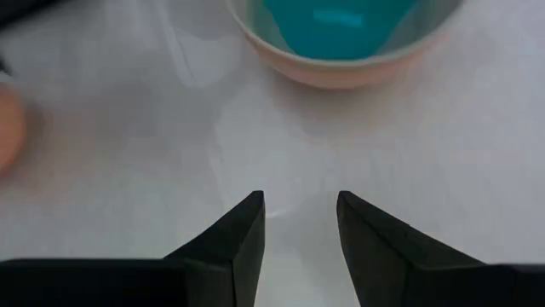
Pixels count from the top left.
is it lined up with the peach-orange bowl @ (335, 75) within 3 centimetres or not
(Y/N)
N
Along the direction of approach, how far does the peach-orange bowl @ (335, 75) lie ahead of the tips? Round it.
Only counting the approach direction, the peach-orange bowl @ (335, 75) is forward of the fingertip plane by 9 centimetres.
